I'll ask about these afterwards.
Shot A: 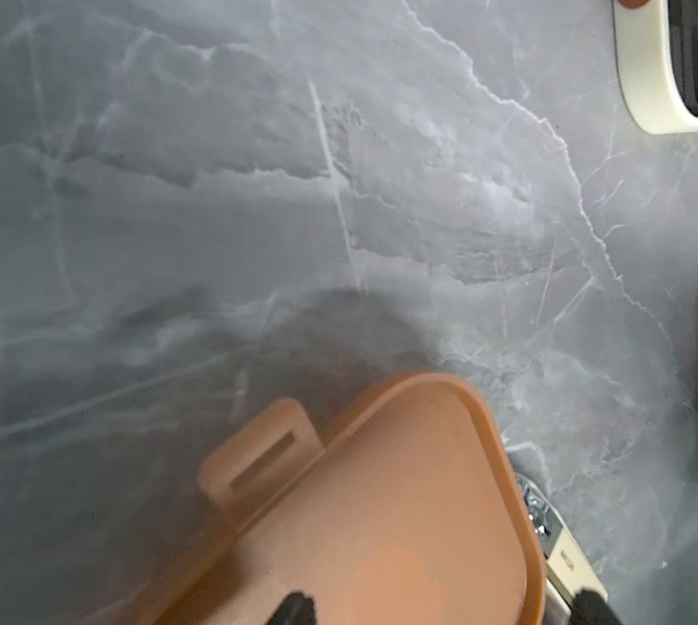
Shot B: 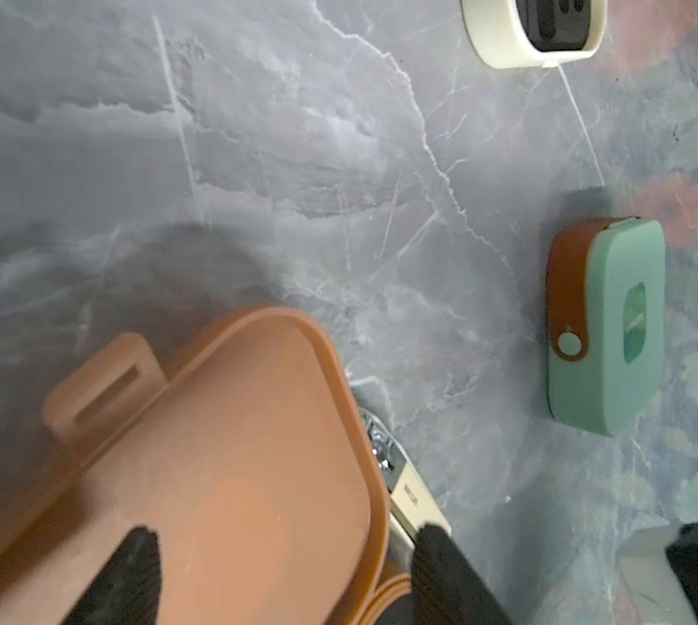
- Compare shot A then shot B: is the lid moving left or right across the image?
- left
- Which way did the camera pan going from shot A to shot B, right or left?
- right
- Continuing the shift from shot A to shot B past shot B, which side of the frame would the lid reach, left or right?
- left
